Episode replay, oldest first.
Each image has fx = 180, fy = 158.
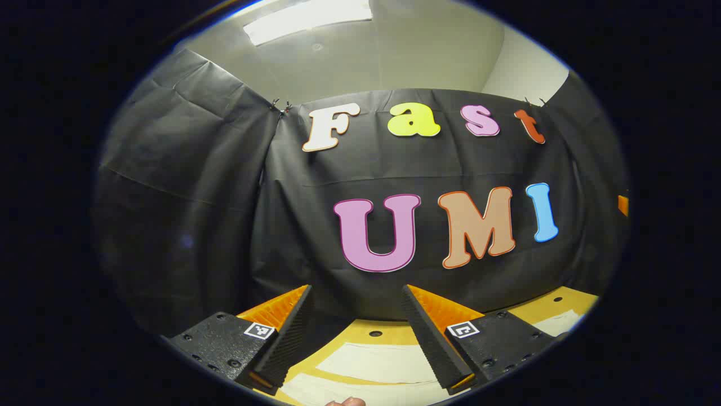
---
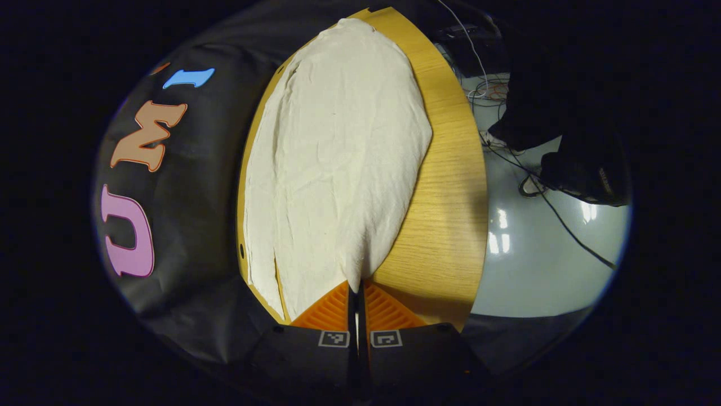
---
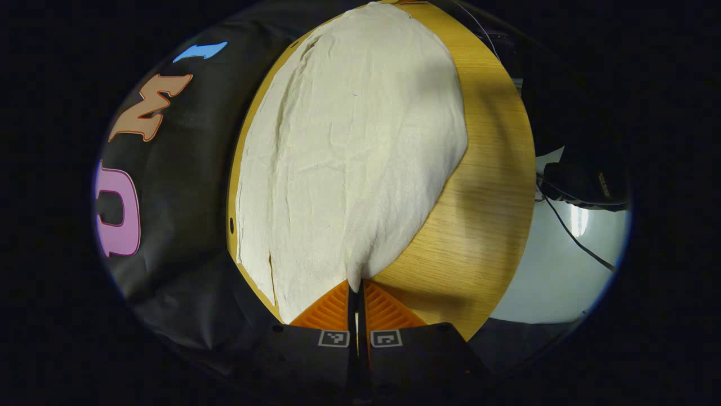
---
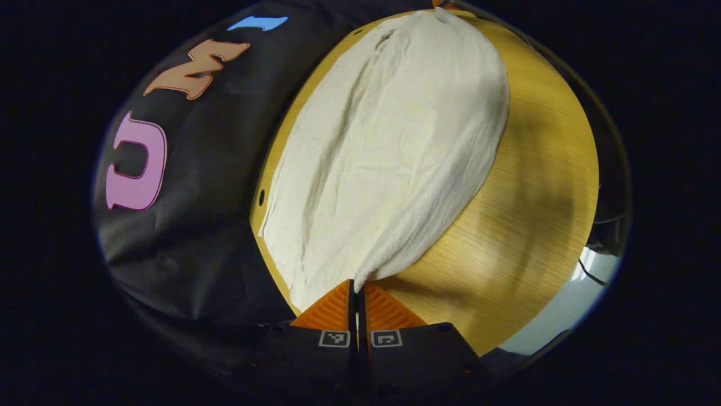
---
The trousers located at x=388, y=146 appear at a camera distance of 185 mm.
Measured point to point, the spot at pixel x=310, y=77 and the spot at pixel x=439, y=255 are 740 mm apart.
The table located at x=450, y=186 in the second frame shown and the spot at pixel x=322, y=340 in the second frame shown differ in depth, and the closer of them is the spot at pixel x=322, y=340 in the second frame shown.
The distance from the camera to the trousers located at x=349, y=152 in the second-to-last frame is 157 mm.
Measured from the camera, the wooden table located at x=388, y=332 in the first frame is 551 mm away.
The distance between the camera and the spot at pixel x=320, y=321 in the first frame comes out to 670 mm.
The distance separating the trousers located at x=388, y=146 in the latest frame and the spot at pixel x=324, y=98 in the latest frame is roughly 238 mm.
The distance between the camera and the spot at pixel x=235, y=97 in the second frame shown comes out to 491 mm.
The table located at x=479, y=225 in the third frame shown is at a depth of 94 mm.
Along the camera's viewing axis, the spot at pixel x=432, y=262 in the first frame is 555 mm out.
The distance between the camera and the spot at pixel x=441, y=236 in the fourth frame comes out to 139 mm.
